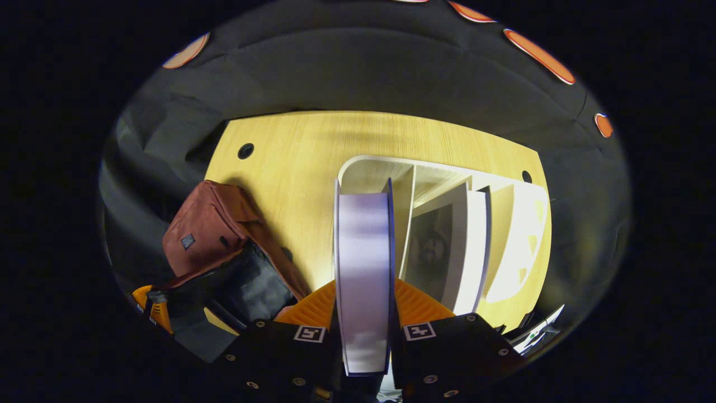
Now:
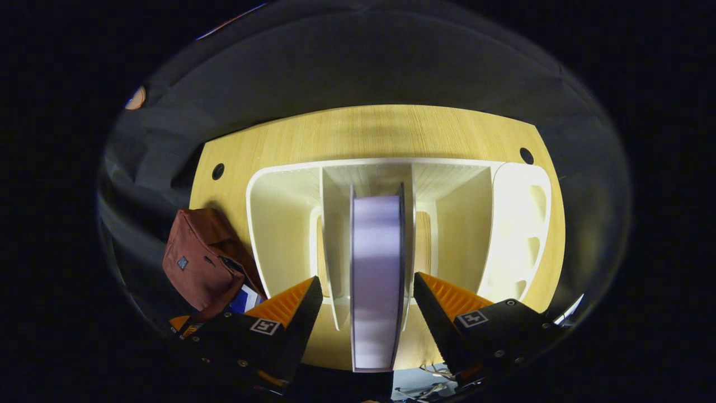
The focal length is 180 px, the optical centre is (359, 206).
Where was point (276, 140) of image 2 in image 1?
[316, 129]
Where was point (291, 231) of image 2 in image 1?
hidden
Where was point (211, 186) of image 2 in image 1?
[235, 165]
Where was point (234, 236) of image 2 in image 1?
[261, 218]
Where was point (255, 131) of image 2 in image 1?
[293, 116]
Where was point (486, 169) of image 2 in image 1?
[508, 183]
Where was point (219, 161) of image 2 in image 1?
[247, 141]
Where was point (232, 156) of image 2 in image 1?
[265, 138]
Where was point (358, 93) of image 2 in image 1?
[407, 103]
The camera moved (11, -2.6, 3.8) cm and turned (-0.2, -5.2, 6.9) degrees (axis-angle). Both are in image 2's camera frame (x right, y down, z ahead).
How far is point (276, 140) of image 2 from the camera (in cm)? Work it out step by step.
Match in image 1: (316, 129)
Lens distortion: too large to triangulate
Depth ≈ 38.4 cm
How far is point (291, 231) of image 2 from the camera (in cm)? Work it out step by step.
Match in image 1: hidden, so can't triangulate
Depth ≈ 25.9 cm
